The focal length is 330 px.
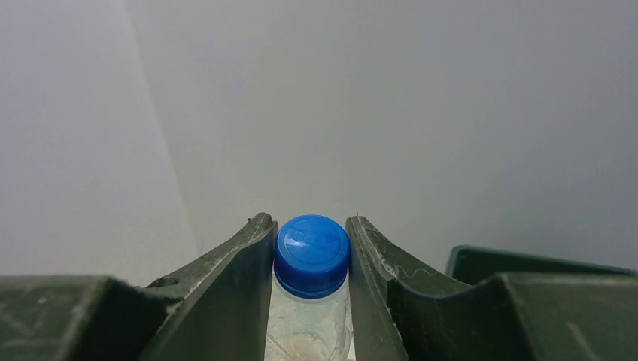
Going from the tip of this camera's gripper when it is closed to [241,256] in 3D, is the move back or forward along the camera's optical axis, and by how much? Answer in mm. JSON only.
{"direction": "back", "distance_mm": 58}

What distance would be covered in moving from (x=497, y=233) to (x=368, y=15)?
464 millimetres

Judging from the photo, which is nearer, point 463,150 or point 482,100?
point 482,100

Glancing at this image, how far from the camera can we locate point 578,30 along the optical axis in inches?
17.80

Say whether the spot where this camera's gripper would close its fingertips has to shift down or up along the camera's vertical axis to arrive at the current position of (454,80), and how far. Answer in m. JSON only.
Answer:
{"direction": "up", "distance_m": 0.184}

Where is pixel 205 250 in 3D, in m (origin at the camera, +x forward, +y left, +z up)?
(0.979, 0.335, -0.211)

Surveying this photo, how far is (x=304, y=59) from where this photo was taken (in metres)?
0.619

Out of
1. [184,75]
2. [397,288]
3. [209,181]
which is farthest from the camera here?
[209,181]

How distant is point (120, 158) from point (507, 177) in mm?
836

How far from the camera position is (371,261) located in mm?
90

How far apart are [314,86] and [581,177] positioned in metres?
0.486

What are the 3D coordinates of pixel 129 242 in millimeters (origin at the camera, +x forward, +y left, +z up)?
(817, 471, -158)

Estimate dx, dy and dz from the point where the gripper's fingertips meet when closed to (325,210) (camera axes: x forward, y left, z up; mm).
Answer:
(600, -23, -53)

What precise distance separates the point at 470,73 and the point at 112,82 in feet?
2.473

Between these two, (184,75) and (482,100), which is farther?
(184,75)

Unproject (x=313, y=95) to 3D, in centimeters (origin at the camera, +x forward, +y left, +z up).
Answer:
(64.4, 0.6, 16.6)

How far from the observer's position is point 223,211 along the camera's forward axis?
34.72 inches

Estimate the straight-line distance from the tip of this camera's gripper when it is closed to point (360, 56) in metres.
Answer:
0.497

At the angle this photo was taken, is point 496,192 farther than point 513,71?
Yes

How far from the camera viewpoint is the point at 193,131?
80.3 cm

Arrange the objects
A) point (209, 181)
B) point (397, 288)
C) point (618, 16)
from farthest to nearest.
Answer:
point (209, 181), point (618, 16), point (397, 288)

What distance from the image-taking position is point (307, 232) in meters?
0.125

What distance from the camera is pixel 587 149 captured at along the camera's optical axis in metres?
0.508

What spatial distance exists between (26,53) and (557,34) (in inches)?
35.07

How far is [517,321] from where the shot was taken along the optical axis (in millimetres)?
31

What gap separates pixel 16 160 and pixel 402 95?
716 mm

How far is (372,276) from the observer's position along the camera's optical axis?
0.082m
